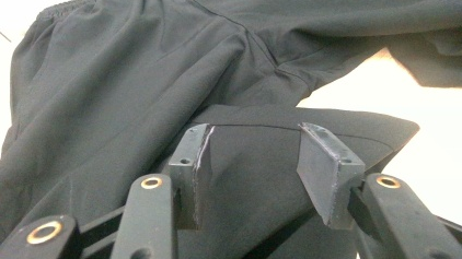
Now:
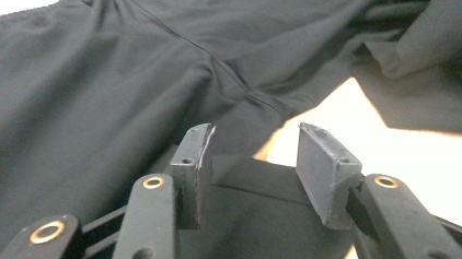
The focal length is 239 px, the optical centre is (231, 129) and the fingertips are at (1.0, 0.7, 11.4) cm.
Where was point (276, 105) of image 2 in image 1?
[303, 76]
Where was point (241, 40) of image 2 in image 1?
[275, 15]
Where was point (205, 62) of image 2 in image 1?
[240, 35]
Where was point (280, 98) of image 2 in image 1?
[308, 70]
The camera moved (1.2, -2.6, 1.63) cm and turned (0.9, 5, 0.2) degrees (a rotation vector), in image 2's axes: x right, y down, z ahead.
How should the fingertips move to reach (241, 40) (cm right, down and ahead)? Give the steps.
In image 1: (275, 15)
Lens distortion: small, but there's too little parallax to triangulate reliably
Depth by eye ≈ 22.3 cm
Right of the camera = (x - centre x) · depth / focal length = (241 - 231) · 22.3 / 239 = 0.9 cm
Down from the camera = (y - centre y) · depth / focal length = (40 - 129) · 22.3 / 239 = -8.3 cm
Offset = (right, down, depth) - fingertips = (0.9, -8.3, 22.3) - (1.0, 0.7, 11.4) = (-0.1, -9.0, 10.9) cm
Between the fingers? no
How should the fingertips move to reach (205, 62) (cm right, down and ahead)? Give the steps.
In image 1: (240, 35)
Lens distortion: small
Without the rotation = (240, 35) rotated by (-0.9, -5, -0.2) degrees = (219, 39)
Disparity in y = 39 - 62 = -23 px
Pixels from centre = 39 - 129 = -90 px
Depth = (focal length · move down - pixels from centre · move ahead) / disparity = (239 · (-2.6) - (-90) · 1.63) / (-23) = (-621.4 - (-146.7)) / (-23) = -474.7 / (-23) = 20.6 cm
Right of the camera = (x - centre x) · depth / focal length = (205 - 231) · 20.6 / 239 = -2.2 cm
Down from the camera = (y - centre y) · depth / focal length = (62 - 129) · 20.6 / 239 = -5.8 cm
Offset = (right, down, depth) - fingertips = (-2.2, -5.8, 20.6) - (1.0, 0.7, 11.4) = (-3.2, -6.5, 9.2) cm
Between the fingers? no
